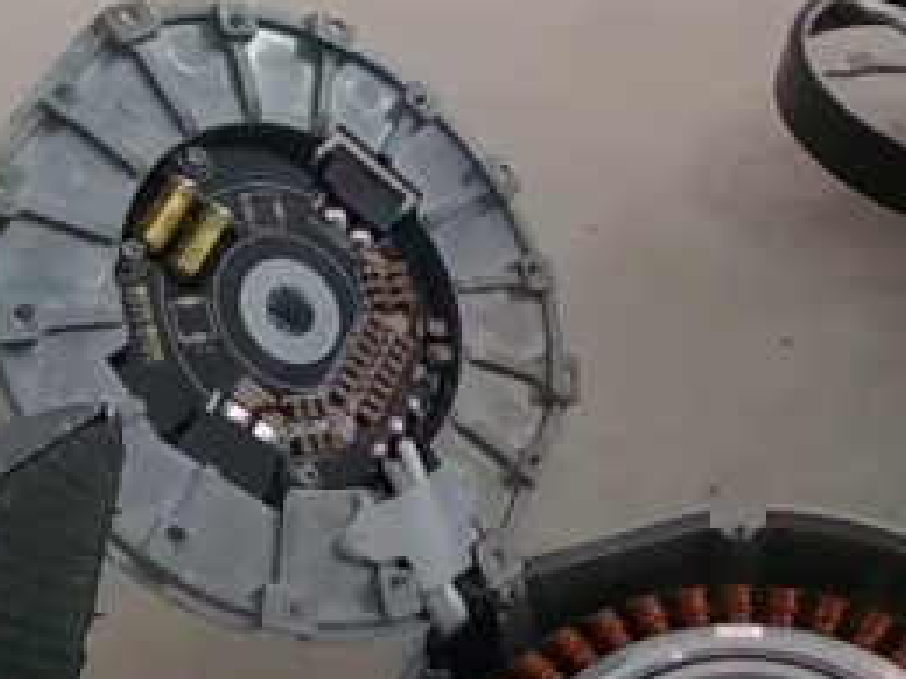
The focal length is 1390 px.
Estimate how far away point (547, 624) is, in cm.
18.3
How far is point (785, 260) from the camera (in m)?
0.299
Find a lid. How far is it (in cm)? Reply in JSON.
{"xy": [236, 236], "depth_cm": 17.4}
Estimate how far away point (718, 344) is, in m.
0.274
